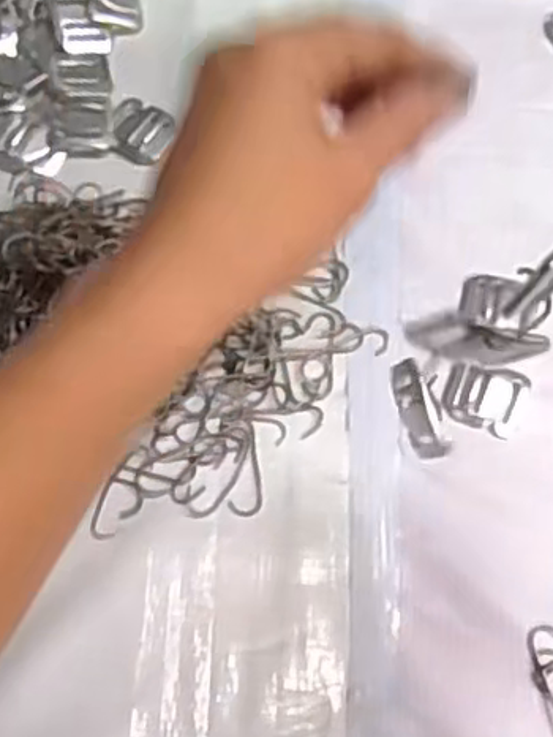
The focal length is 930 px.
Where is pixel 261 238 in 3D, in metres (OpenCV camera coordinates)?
(-0.004, -0.034, 0.243)

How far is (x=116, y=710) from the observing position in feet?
1.185

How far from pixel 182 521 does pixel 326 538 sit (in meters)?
0.061

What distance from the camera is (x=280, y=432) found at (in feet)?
1.326

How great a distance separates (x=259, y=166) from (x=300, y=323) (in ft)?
0.599

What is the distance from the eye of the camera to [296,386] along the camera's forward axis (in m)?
0.411

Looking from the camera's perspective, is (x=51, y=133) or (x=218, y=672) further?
(x=51, y=133)

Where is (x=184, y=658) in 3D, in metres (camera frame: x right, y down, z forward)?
(-0.037, 0.116, 0.371)

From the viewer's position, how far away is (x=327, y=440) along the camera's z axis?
0.404 m

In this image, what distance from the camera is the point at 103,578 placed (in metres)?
0.376

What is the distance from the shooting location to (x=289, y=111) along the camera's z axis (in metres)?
0.250

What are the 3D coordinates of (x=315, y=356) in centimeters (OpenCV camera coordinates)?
(1.7, -0.5, 41.9)

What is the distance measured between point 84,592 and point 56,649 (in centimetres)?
2.4

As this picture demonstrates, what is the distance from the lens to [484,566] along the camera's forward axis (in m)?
0.389

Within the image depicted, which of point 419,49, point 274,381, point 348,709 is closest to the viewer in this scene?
point 419,49

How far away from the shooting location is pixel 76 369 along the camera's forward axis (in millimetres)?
242

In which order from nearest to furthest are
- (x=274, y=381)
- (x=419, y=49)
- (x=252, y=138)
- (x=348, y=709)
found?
(x=252, y=138)
(x=419, y=49)
(x=348, y=709)
(x=274, y=381)

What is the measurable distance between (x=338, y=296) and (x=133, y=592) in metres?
0.161

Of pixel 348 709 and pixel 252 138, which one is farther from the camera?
pixel 348 709

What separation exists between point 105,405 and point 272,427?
0.167 m

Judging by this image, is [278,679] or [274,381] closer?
[278,679]

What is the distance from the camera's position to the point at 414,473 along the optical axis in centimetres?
40.0

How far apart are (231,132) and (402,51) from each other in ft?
0.225
